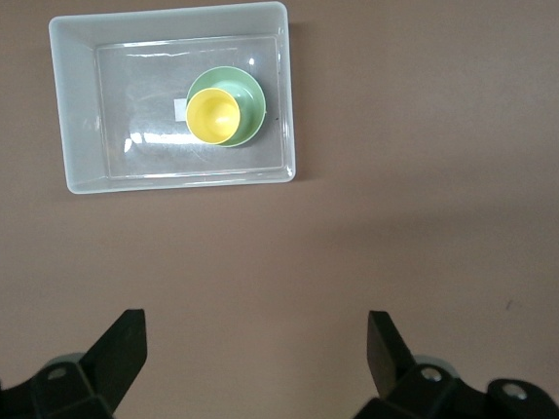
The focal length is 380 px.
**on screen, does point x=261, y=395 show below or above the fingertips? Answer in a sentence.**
In the picture, point x=261, y=395 is below the fingertips.

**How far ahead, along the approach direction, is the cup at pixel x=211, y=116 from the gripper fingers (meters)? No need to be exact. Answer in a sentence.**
Measured along the approach axis, the fingertips are short of the cup at pixel x=211, y=116 by 0.39 m.

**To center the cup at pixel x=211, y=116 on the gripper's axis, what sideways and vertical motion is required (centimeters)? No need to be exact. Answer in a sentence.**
It's 9 cm to the left and 14 cm up in the gripper's frame.

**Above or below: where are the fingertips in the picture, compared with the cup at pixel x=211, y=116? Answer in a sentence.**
In the picture, the fingertips are below the cup at pixel x=211, y=116.

